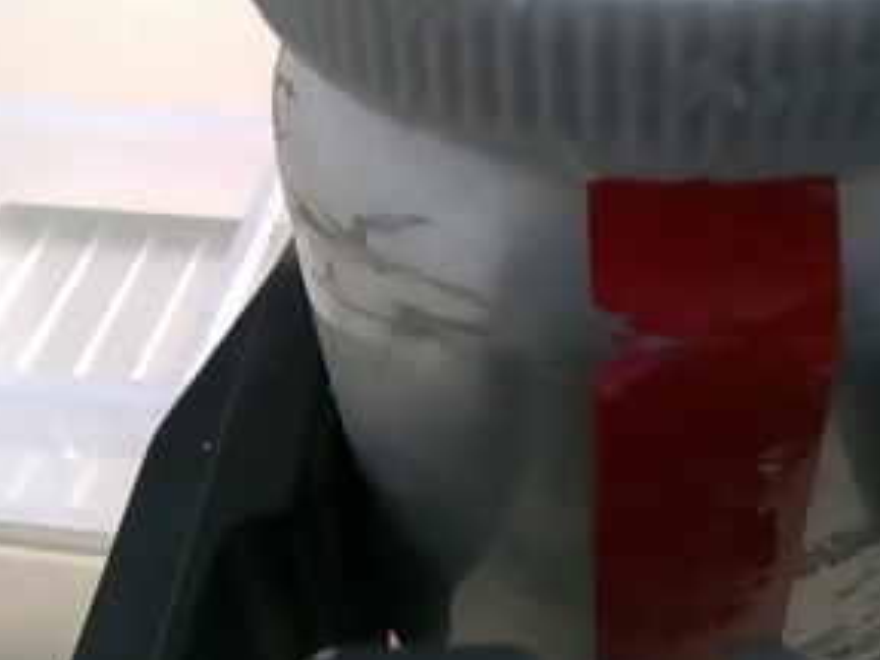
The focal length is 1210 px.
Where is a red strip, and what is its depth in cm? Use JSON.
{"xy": [716, 270], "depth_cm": 6.2}
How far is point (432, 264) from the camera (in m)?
0.067
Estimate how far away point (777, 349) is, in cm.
6.4
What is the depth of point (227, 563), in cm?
7.4
